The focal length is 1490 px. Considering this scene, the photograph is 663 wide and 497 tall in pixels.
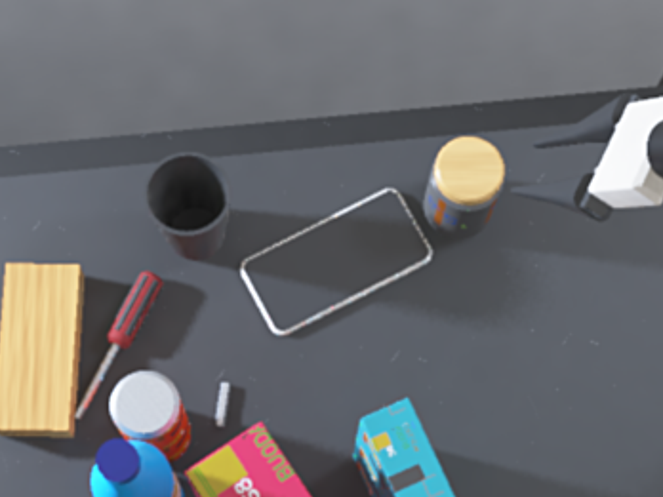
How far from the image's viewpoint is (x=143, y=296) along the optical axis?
1289mm

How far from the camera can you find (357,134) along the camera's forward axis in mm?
2185

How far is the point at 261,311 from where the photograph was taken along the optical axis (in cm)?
130.7

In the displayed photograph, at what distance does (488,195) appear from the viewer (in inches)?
48.70

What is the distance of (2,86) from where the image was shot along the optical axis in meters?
1.971
